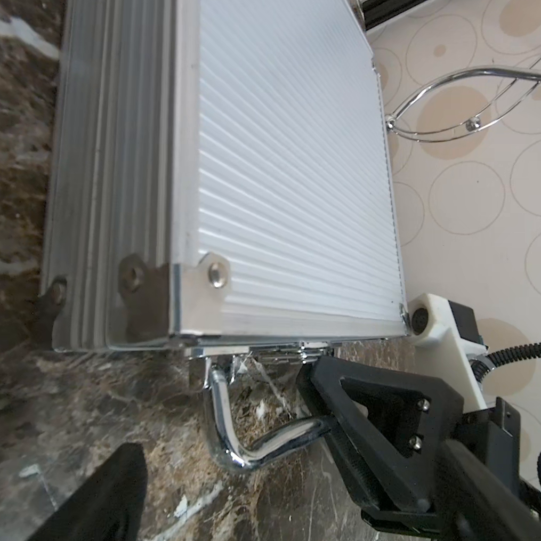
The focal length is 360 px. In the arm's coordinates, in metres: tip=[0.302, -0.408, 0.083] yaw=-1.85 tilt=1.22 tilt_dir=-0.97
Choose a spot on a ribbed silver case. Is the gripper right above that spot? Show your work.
Ribbed silver case: at (220, 228)
Spot straight below the gripper: (121, 445)
Error right in the picture ≈ -0.024 m (measured in the arm's xy plane; from this camera angle, the point appears right of the landing spot)
Error up in the picture ≈ 0.055 m
Picture right, in the arm's axes = (cos(yaw), sin(yaw)) = (cos(-1.85), sin(-1.85)) = (-0.276, -0.961)
Picture up, in the arm's axes = (-sin(yaw), cos(yaw)) = (0.961, -0.276)
Move = error right × picture right + error up × picture up = -0.024 × (-0.276, -0.961) + 0.055 × (0.961, -0.276) = (0.059, 0.008) m
Target = tip + move = (0.302, -0.408) + (0.059, 0.008) = (0.361, -0.400) m
Length of the move = √(0.059² + 0.008²) = 0.060 m
Lined up (within 0.02 m)? 0.060 ≥ 0.02, so no
